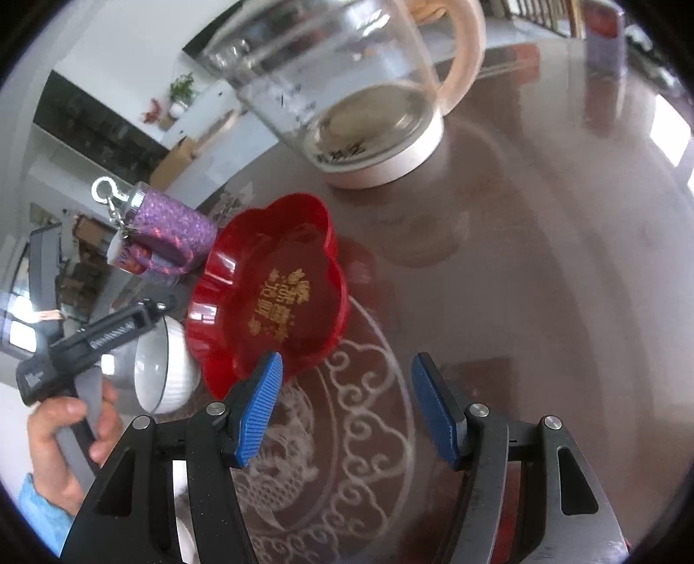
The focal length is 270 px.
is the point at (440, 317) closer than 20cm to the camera Yep.
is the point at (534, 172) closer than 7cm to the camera Nope.
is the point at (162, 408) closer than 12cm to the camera Nope.
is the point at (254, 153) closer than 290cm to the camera Yep.
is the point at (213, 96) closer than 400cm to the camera Yep.
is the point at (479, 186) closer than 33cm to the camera Yep.
